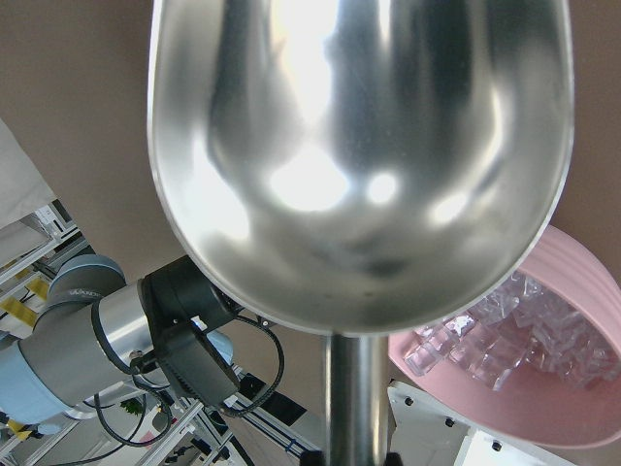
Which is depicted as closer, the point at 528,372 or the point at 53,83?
the point at 528,372

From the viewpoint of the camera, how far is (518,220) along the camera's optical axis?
13.5cm

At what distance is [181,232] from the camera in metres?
0.13

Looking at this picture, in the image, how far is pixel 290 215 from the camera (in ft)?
0.44

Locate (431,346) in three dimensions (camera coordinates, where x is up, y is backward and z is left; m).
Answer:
(-0.102, -0.400, -0.106)

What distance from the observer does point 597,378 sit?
1.053ft

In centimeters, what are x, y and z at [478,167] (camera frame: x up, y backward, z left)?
(1.9, -13.6, -5.1)

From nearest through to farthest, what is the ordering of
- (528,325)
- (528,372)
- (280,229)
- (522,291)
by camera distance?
(280,229) → (522,291) → (528,325) → (528,372)

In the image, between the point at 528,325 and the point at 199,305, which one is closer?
the point at 528,325

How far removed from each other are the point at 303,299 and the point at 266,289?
1.1 centimetres

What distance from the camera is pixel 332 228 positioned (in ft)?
0.44

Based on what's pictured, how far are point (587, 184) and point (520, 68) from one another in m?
0.20

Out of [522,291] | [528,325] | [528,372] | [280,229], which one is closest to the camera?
[280,229]

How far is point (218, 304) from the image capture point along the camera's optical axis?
1.289 feet

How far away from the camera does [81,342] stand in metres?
0.39

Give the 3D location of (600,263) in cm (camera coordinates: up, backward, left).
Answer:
(-2.1, -29.3, -18.9)

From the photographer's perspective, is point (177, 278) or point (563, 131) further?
point (177, 278)

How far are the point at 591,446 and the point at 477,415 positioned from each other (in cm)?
9.0

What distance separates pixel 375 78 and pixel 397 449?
2.160 feet

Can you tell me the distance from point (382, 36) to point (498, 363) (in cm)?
33.5

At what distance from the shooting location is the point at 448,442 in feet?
1.95

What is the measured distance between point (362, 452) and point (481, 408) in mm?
317

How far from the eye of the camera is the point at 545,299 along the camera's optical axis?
28.4 centimetres
